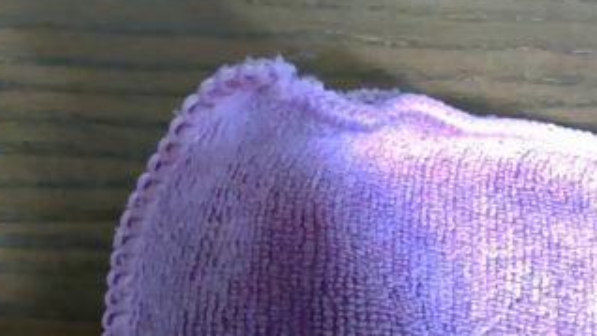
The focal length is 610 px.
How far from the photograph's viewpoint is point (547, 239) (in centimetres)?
13.1

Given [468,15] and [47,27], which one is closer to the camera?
[47,27]

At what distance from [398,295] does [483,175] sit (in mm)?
32

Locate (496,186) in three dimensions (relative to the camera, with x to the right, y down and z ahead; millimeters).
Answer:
(39, 4, 130)

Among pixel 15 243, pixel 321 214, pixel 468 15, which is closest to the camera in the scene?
pixel 15 243

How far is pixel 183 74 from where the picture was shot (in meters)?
0.11

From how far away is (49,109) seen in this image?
0.327ft

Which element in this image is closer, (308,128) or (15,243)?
(15,243)

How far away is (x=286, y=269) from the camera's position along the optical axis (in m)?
0.11

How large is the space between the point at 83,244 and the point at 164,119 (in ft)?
0.09

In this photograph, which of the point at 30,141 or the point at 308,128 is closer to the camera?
the point at 30,141

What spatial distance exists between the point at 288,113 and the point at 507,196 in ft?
0.16

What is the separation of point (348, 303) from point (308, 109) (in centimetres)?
3.6

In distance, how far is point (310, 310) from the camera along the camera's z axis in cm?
11.0

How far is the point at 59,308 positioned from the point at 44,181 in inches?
0.84

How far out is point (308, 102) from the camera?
0.12 meters

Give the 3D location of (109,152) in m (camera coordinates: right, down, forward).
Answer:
(-0.033, -0.003, 0.102)

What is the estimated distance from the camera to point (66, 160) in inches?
3.89

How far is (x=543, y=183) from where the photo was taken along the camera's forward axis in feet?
0.44

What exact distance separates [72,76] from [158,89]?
0.02 m

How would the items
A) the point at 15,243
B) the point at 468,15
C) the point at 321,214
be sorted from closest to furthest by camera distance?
the point at 15,243 < the point at 321,214 < the point at 468,15

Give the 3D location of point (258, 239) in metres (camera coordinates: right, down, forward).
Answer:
(-0.008, 0.013, 0.110)

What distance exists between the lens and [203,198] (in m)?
0.11
